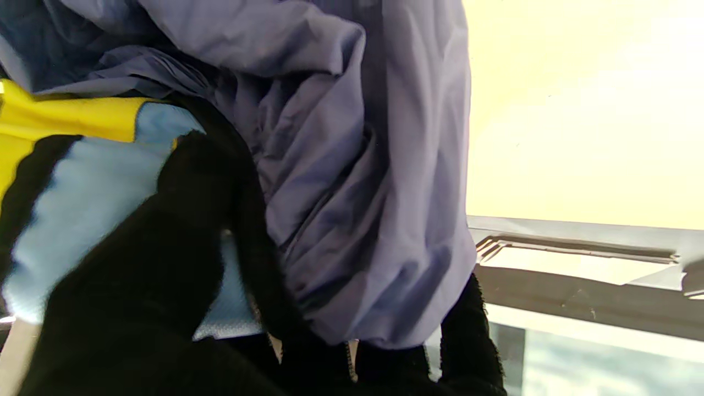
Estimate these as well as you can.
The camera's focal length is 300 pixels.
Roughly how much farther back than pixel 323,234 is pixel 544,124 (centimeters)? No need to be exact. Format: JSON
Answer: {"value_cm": 11}
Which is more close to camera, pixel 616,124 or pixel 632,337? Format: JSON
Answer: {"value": "pixel 616,124"}
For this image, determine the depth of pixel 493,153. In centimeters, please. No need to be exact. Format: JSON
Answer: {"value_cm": 25}
